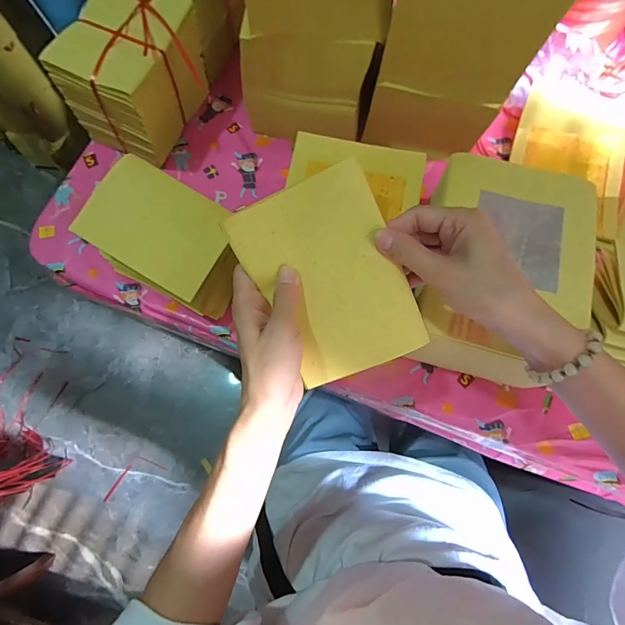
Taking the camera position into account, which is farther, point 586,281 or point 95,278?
point 95,278

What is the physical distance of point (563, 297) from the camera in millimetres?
371

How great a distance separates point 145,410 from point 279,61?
1.062 metres

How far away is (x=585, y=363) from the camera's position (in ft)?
0.828

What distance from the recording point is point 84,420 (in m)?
1.154

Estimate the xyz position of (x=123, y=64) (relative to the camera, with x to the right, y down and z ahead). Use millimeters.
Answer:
(-221, -290, 432)

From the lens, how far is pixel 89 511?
1084 millimetres

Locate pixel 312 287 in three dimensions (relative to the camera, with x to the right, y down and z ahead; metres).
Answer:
(0.000, -0.021, 0.310)

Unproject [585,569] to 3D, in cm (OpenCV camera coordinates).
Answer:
(41.4, 39.0, 56.0)

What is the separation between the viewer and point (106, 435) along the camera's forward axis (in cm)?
114.3

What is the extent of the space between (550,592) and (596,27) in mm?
873

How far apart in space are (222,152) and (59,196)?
9.46 inches

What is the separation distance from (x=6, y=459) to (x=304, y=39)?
4.480 ft

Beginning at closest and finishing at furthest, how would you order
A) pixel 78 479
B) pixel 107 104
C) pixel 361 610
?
pixel 361 610, pixel 107 104, pixel 78 479

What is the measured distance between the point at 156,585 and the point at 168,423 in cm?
95.6

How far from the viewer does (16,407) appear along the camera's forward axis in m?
1.169

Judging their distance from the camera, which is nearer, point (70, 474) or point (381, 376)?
point (381, 376)

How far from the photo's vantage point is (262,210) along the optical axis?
28.7 cm

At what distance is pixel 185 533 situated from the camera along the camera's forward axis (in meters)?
0.288

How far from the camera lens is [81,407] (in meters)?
1.167

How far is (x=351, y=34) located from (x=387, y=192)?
182 mm

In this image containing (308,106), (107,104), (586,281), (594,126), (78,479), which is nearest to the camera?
(586,281)

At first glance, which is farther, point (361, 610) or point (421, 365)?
point (421, 365)
